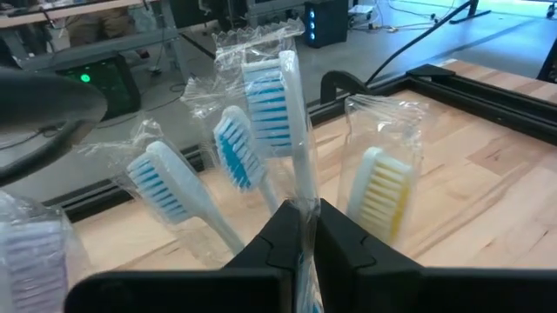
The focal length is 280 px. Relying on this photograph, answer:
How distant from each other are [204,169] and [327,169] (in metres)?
0.166

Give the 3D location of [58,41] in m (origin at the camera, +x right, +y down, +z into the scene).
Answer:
(-1.861, -0.992, 2.342)

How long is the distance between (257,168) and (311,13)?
353.9 cm

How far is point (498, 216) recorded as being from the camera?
279 millimetres

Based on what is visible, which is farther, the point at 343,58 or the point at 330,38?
the point at 330,38

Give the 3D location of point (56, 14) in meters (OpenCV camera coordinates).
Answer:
(-1.742, -1.128, 2.169)

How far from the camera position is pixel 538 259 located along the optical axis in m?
0.241

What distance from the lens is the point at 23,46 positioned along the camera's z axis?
233.5 cm

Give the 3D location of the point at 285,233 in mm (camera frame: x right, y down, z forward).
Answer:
(2, 20, 75)

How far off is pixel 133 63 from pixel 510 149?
3.215 meters

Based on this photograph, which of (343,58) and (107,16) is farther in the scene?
(343,58)

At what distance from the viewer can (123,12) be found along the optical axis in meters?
2.389

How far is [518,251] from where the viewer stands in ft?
0.814

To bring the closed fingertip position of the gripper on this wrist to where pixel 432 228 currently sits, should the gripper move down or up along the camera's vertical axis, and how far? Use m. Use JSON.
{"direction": "down", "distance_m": 0.049}

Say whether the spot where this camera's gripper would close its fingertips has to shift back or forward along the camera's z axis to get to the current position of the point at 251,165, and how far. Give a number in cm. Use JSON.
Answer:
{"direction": "back", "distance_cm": 1.8}

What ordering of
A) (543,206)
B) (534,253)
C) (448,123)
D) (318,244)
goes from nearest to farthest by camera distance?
(318,244)
(534,253)
(543,206)
(448,123)

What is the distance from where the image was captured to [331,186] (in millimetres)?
338

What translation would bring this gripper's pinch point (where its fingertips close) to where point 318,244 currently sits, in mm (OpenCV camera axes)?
(1, 7, -24)

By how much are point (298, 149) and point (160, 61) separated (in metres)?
3.368

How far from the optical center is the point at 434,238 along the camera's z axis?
267 millimetres

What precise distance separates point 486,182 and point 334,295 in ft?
1.087

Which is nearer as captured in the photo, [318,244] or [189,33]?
[318,244]

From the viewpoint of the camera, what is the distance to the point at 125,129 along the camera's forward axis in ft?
7.306

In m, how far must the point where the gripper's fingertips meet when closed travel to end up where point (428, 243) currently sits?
0.210

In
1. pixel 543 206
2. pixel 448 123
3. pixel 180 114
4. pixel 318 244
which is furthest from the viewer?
pixel 180 114

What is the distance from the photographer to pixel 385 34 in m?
3.519

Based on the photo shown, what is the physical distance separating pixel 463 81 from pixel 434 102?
6.5 centimetres
